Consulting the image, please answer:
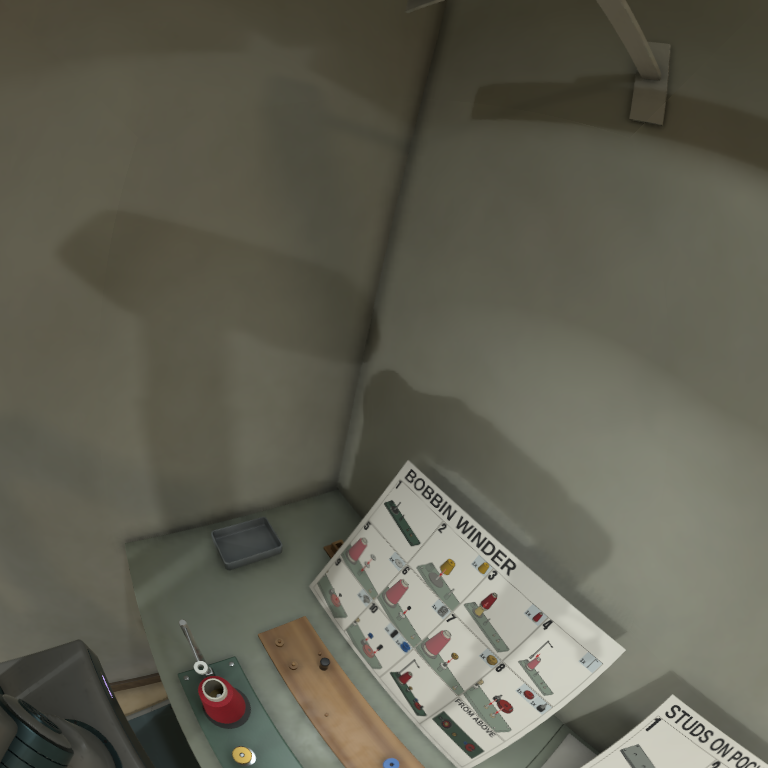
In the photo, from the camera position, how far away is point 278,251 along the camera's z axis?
0.494 meters

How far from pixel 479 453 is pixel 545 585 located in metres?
0.207

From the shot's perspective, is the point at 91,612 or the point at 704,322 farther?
the point at 91,612

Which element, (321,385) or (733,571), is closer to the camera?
(733,571)

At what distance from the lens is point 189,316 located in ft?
1.498

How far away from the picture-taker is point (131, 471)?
0.494m

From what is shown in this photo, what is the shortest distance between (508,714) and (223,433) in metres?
0.619

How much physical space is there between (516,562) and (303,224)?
55.4cm

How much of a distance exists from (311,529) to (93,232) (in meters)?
0.656

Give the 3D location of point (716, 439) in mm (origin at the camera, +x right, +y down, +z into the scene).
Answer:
(327, 55, 250)

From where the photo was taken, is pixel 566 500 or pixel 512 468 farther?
pixel 512 468

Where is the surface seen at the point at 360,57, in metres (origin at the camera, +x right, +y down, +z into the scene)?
(-0.035, -0.490, 0.391)

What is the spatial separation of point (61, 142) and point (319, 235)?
0.401 meters

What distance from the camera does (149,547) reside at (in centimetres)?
54.4

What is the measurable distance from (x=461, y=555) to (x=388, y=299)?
426 mm

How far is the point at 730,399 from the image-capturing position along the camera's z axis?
23.7cm

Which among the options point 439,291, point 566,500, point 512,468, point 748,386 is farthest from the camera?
point 439,291

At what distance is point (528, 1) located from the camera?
28.7 cm

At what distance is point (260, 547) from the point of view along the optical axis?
0.628 metres

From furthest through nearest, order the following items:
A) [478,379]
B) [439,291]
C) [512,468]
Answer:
[439,291] → [478,379] → [512,468]

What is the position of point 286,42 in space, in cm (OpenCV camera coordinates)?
(-13.2, -46.1, 32.6)

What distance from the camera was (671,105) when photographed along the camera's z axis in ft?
0.709

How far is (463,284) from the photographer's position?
48.8 cm
